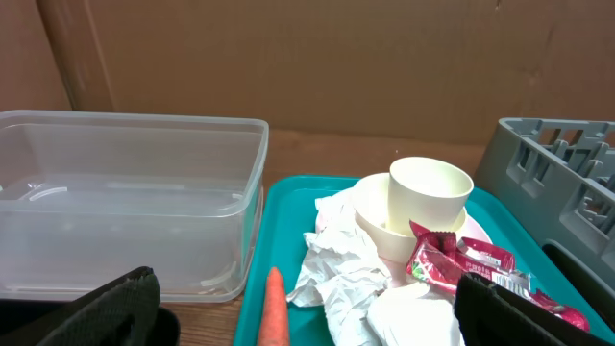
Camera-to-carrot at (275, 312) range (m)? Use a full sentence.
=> Relative to the camera, the carrot at (275, 312) sits at a depth of 0.245 meters.
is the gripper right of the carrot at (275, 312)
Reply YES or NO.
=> YES
